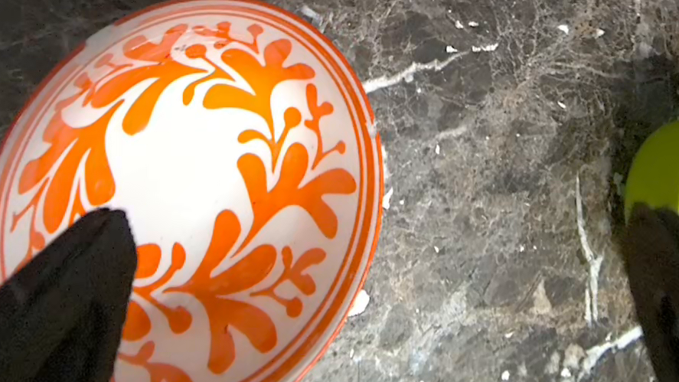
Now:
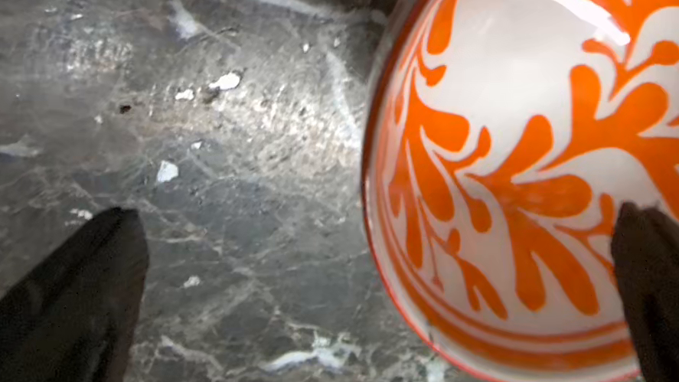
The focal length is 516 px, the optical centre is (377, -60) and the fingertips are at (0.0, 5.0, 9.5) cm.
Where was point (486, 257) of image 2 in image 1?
[182, 350]
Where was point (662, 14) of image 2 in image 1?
[276, 91]
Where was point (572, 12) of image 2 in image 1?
[218, 119]
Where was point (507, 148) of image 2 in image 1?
[202, 251]
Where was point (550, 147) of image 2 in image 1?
[239, 232]
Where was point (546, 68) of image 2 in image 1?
[216, 170]
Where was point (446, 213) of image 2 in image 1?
[140, 331]
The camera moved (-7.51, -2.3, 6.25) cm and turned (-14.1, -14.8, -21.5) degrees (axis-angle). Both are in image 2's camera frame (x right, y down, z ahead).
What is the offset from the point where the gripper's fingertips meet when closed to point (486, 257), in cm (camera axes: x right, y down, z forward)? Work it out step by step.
Same point in image 1: (182, 350)
Lens distortion: small
Corrected for the turn = (182, 350) rotated by (14.1, 14.8, 21.5) degrees = (249, 99)
Shift in x = 249 - 486 = -237 px
Pixels from centre = 249 - 377 = -128 px
Depth = (focal length * move right - pixels from centre * move ahead) / shift = (516 * (-7.51) - (-128) * 6.25) / (-237) = (-3875.16 - (-800)) / (-237) = -3075.16 / (-237) = 13.0 cm
Right of the camera ≈ 2.7 cm
Down from the camera ≈ 7.5 cm
From the fingertips = (right, down, depth) - fingertips = (2.7, 7.5, 13.0) - (0.0, 5.0, 9.5) = (2.7, 2.5, 3.5) cm
Would closing now pinch that exact spot? no
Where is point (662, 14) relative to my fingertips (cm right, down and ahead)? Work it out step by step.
Same point in image 1: (276, 91)
Lens distortion: small
Corrected for the turn = (276, 91) rotated by (14.1, 14.8, 21.5) degrees = (387, -60)
Shift in x = 387 - 662 = -275 px
Pixels from centre = 387 - 377 = 10 px
Depth = (focal length * move right - pixels from centre * move ahead) / shift = (516 * (-7.51) - 10 * 6.25) / (-275) = (-3875.16 - 62.5) / (-275) = -3937.66 / (-275) = 14.3 cm
Right of the camera ≈ 7.9 cm
Down from the camera ≈ 1.9 cm
From the fingertips = (right, down, depth) - fingertips = (7.9, 1.9, 14.3) - (0.0, 5.0, 9.5) = (7.9, -3.1, 4.8) cm
Would closing now pinch that exact spot? no
